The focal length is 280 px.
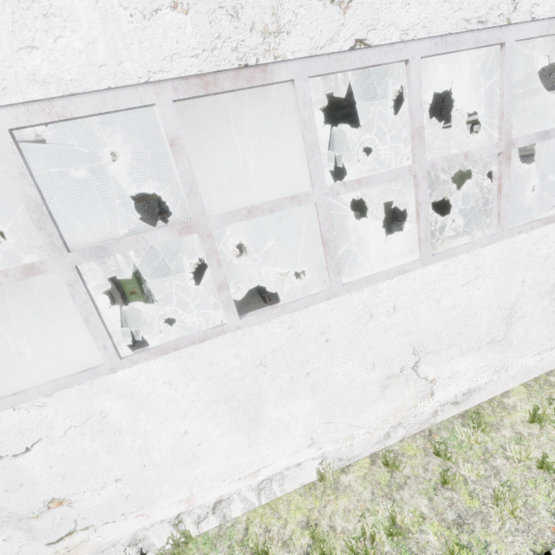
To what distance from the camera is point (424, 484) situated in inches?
146

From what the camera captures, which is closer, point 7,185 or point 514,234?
point 514,234

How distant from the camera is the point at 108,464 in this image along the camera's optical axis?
10.4 feet

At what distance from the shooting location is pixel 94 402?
9.66 ft

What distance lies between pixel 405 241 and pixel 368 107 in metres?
9.41

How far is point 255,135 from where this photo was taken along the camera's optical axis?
16312 mm

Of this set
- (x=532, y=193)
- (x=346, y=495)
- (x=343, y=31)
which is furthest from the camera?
(x=532, y=193)

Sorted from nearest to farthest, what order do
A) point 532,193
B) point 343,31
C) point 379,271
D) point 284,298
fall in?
point 343,31 → point 379,271 → point 284,298 → point 532,193

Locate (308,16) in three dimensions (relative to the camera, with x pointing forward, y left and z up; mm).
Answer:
(2551, -283, 2395)

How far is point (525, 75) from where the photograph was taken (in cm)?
1154

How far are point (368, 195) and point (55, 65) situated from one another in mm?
12282

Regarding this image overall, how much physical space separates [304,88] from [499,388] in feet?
17.9

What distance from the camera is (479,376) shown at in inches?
176

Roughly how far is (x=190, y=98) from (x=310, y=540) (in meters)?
5.11

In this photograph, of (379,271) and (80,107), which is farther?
(379,271)

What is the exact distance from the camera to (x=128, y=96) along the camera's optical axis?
2383 mm

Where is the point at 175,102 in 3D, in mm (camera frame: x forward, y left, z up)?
(2549, 936, 1605)

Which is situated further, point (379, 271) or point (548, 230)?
point (548, 230)

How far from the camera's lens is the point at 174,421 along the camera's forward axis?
325cm

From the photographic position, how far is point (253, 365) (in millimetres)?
3330

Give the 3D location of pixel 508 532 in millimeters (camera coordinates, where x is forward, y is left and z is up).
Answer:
(3088, -2572, -2832)

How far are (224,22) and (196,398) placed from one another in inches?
148

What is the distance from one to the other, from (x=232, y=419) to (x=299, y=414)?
891mm
